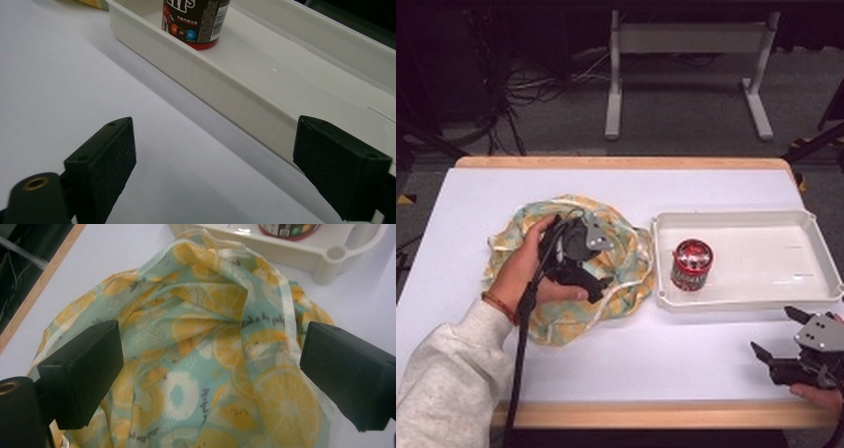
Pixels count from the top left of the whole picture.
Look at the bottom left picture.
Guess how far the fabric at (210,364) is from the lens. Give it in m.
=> 0.198 m
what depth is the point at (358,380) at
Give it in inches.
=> 2.6 in
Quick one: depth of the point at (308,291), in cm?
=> 19.2 cm
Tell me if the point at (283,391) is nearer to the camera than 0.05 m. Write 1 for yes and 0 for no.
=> 0
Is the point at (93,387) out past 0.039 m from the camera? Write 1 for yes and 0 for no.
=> 1
